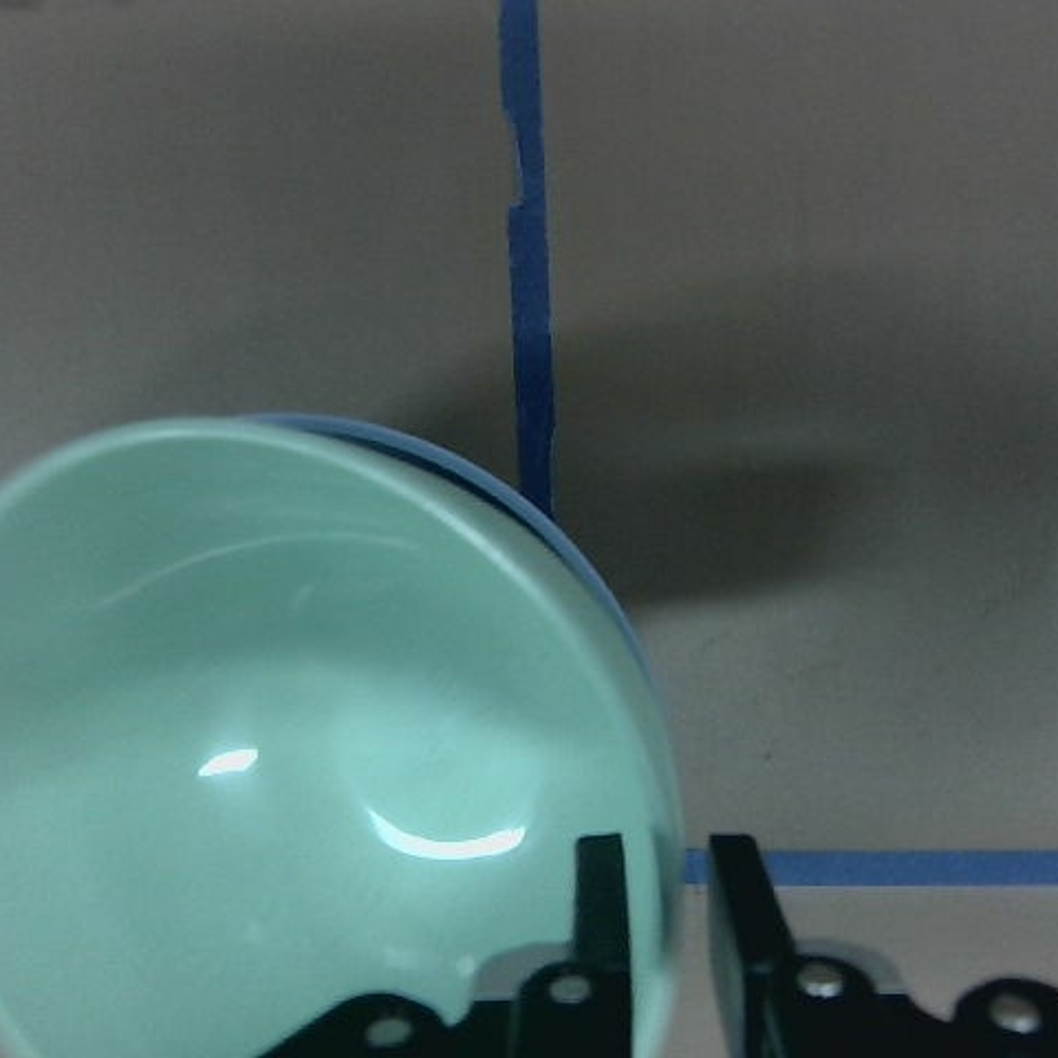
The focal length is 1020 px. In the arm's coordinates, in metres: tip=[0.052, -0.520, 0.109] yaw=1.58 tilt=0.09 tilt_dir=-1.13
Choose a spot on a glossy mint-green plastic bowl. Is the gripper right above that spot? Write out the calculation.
Glossy mint-green plastic bowl: at (267, 726)
Going straight down, the gripper lands at: (664, 835)
Offset right in the picture ≈ -0.089 m
Offset up in the picture ≈ 0.004 m
Picture right, in the arm's axes = (cos(yaw), sin(yaw)) = (cos(1.58), sin(1.58)) = (-0.009, 1.000)
Picture up, in the arm's axes = (-sin(yaw), cos(yaw)) = (-1.000, -0.009)
Move = offset right · picture right + offset up · picture up = -0.089 · (-0.009, 1.000) + 0.004 · (-1.000, -0.009) = (-0.003, -0.089) m
Goal = tip + move = (0.052, -0.520) + (-0.003, -0.089) = (0.049, -0.609) m
Length of the move = √((-0.003)² + (-0.089)²) = 0.089 m
Lined up (within 0.02 m)? 0.089 ≥ 0.02, so no
